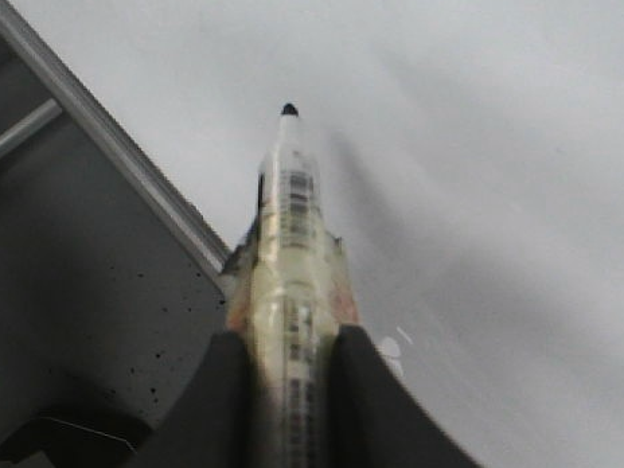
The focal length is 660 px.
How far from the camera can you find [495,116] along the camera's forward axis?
0.19 m

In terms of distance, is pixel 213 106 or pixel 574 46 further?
pixel 213 106

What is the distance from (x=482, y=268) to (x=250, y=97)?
0.10m

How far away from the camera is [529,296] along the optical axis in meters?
0.20

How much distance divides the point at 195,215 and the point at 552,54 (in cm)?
17.1

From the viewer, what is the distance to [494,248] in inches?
8.03

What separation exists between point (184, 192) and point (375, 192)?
0.342ft

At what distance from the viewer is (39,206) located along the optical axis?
1.22 meters

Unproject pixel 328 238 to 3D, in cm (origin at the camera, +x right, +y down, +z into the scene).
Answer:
(0.4, 0.1, 14.0)

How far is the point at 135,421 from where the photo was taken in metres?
1.10

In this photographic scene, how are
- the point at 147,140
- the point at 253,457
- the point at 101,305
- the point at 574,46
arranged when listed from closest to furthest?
1. the point at 253,457
2. the point at 574,46
3. the point at 147,140
4. the point at 101,305

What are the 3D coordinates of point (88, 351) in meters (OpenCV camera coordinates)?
(-0.387, 0.203, 1.143)

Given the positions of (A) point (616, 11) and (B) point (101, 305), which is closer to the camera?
(A) point (616, 11)

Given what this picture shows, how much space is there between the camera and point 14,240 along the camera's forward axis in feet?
3.95

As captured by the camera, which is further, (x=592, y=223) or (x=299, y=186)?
(x=592, y=223)

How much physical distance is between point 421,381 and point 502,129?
0.335ft

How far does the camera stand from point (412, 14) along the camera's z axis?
0.627 ft

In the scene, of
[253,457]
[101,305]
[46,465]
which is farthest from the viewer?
[101,305]

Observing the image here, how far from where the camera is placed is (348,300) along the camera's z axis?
0.434 feet

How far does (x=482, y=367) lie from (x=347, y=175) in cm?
7.9

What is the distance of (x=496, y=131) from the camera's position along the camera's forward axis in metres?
0.19

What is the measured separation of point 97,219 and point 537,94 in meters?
1.12

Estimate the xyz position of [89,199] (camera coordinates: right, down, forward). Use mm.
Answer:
(-414, -64, 1214)
